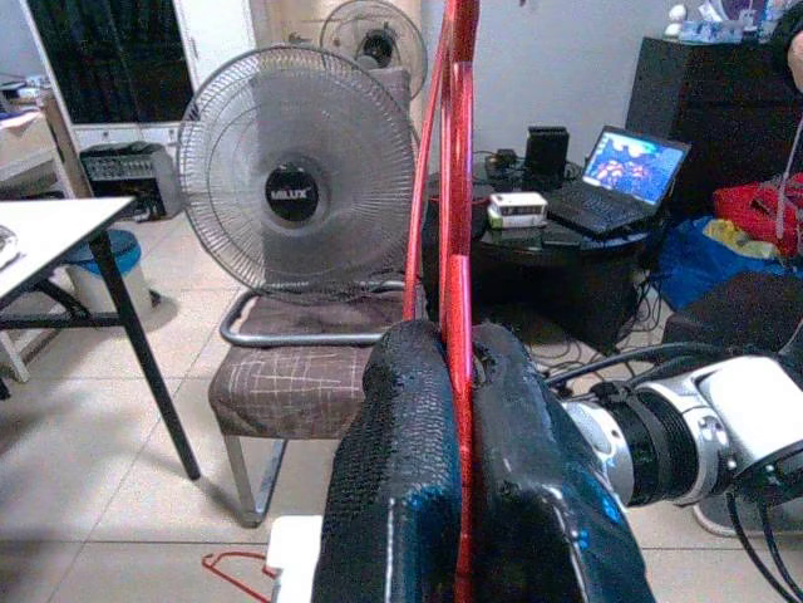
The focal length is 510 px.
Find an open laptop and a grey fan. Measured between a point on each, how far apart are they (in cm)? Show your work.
Open laptop: at (617, 176), depth ~ 161.1 cm
Grey fan: at (297, 176), depth ~ 85.9 cm
Gap in the image plane ~ 87.7 cm
Depth gap = 161.1 - 85.9 = 75.2 cm
Distance = sqrt(gap in the image plane**2 + depth gap**2) = sqrt(87.7**2 + 75.2**2) = 115.5 cm
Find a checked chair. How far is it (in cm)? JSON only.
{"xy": [295, 391], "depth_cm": 96.8}
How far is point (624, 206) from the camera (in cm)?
154.5
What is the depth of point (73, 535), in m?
1.12
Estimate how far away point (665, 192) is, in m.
1.50
